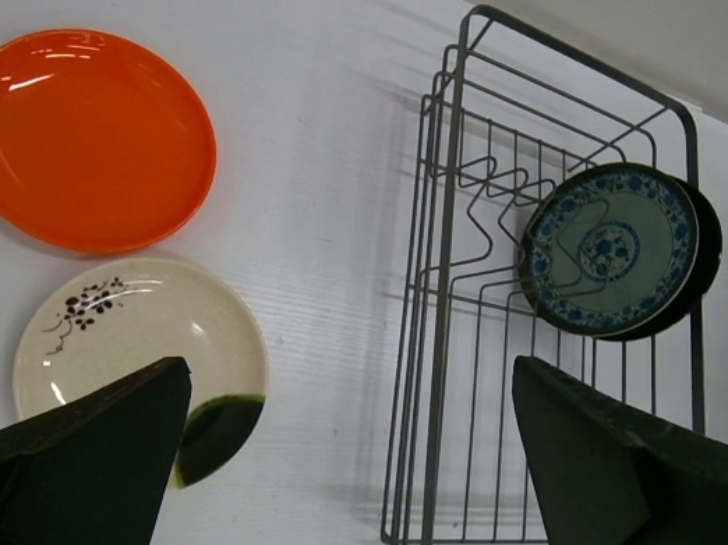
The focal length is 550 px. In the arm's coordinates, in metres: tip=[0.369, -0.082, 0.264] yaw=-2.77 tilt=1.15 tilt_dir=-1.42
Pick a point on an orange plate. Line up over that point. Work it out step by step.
Orange plate: at (87, 140)
Going straight down, the gripper lands at: (199, 403)
Gap right in the picture ≈ -0.084 m
Gap up in the picture ≈ 0.171 m
Picture right, in the arm's axes = (cos(yaw), sin(yaw)) = (cos(-2.77), sin(-2.77)) = (-0.932, -0.363)
Picture up, in the arm's axes = (-sin(yaw), cos(yaw)) = (0.363, -0.932)
Move = gap right × picture right + gap up × picture up = -0.084 × (-0.932, -0.363) + 0.171 × (0.363, -0.932) = (0.140, -0.129) m
Target = tip + move = (0.369, -0.082) + (0.140, -0.129) = (0.509, -0.211) m
Length of the move = √(0.140² + (-0.129)²) = 0.190 m
Lined up before the move (within 0.02 m)? 0.190 ≥ 0.02, so no
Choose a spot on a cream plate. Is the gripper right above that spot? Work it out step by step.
Cream plate: at (130, 314)
Going straight down, the gripper lands at: (199, 403)
Gap right in the picture ≈ -0.047 m
Gap up in the picture ≈ 0.057 m
Picture right, in the arm's axes = (cos(yaw), sin(yaw)) = (cos(-2.77), sin(-2.77)) = (-0.932, -0.363)
Picture up, in the arm's axes = (-sin(yaw), cos(yaw)) = (0.363, -0.932)
Move = gap right × picture right + gap up × picture up = -0.047 × (-0.932, -0.363) + 0.057 × (0.363, -0.932) = (0.064, -0.036) m
Target = tip + move = (0.369, -0.082) + (0.064, -0.036) = (0.433, -0.118) m
Length of the move = √(0.064² + (-0.036)²) = 0.073 m
Lined up (within 0.02 m)? 0.073 ≥ 0.02, so no
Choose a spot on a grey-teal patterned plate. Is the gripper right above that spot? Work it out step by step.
Grey-teal patterned plate: at (610, 244)
Going straight down, the gripper lands at: (199, 403)
Gap right in the picture ≈ 0.317 m
Gap up in the picture ≈ 0.132 m
Picture right, in the arm's axes = (cos(yaw), sin(yaw)) = (cos(-2.77), sin(-2.77)) = (-0.932, -0.363)
Picture up, in the arm's axes = (-sin(yaw), cos(yaw)) = (0.363, -0.932)
Move = gap right × picture right + gap up × picture up = 0.317 × (-0.932, -0.363) + 0.132 × (0.363, -0.932) = (-0.248, -0.238) m
Target = tip + move = (0.369, -0.082) + (-0.248, -0.238) = (0.121, -0.320) m
Length of the move = √((-0.248)² + (-0.238)²) = 0.344 m
Lined up (within 0.02 m)? 0.344 ≥ 0.02, so no
